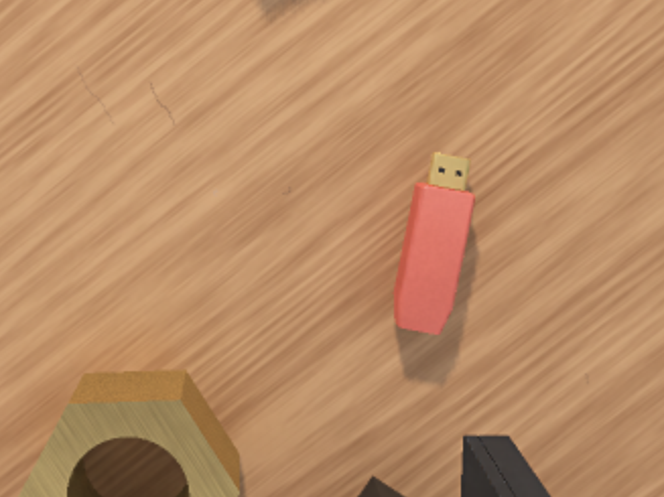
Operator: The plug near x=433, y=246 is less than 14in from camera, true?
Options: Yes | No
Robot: Yes
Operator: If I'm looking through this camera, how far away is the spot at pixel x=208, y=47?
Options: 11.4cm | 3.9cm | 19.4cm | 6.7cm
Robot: 19.4cm
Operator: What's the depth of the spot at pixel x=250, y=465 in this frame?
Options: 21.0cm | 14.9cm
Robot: 21.0cm
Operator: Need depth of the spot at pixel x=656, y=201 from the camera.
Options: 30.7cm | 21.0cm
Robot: 21.0cm
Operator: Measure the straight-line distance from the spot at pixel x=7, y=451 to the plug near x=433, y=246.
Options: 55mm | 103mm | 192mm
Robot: 103mm
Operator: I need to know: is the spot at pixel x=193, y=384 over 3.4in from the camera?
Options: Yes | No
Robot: Yes
